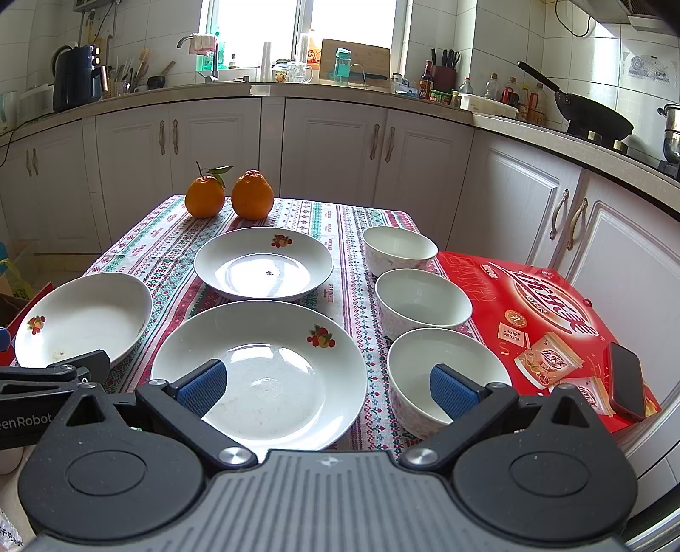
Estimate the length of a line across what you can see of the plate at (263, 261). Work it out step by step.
Physical span: about 17.9 cm
Opposite edges: (194, 262), (332, 265)
Apparent span = sqrt((332 - 194)^2 + (265 - 262)^2) = 138 px
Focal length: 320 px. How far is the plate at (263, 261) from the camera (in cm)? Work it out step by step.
Distance from the camera = focal length * physical span / apparent span = 320 * 17.9 / 138 = 41.5 cm
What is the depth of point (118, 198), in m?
1.118
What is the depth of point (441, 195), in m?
1.228
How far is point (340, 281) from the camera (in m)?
0.429
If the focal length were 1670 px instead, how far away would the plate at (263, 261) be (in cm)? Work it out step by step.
Distance from the camera = focal length * physical span / apparent span = 1670 * 17.9 / 138 = 216.6 cm
